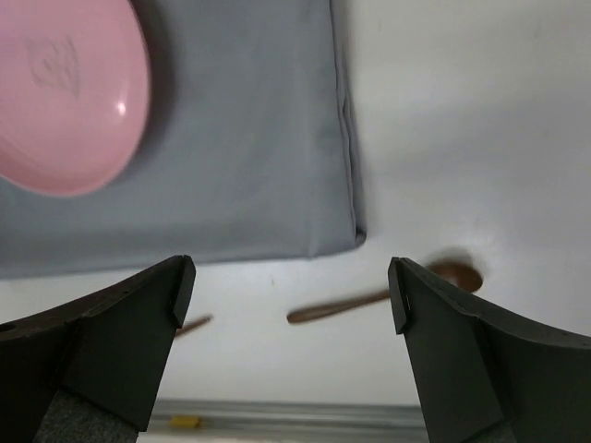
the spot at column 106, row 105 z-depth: 11.1 inches
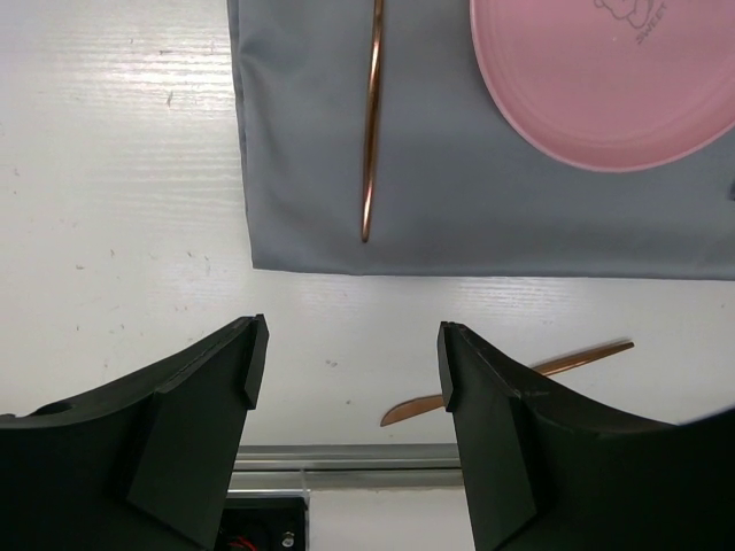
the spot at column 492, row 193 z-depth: 11.8 inches
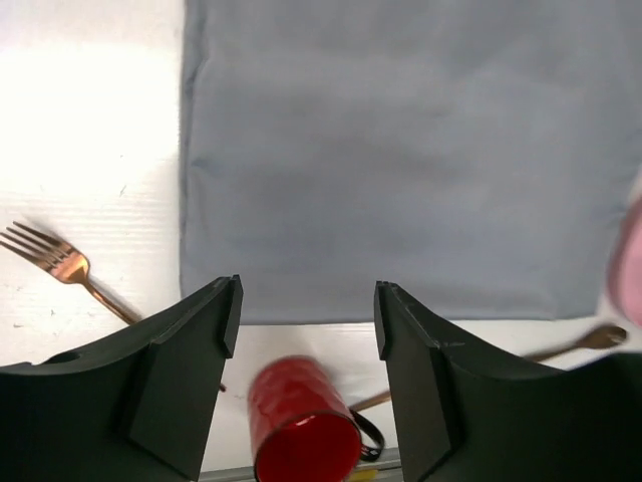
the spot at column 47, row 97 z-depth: 10.4 inches
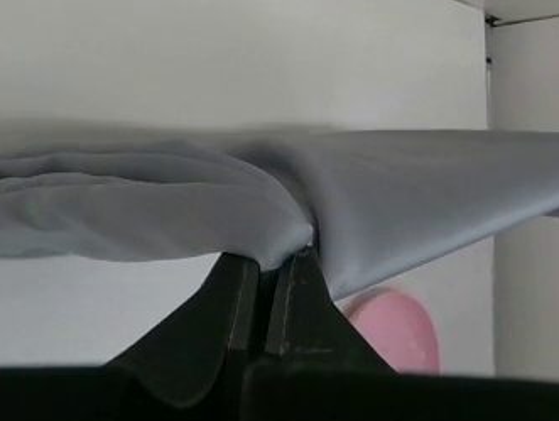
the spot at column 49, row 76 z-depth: 18.3 inches
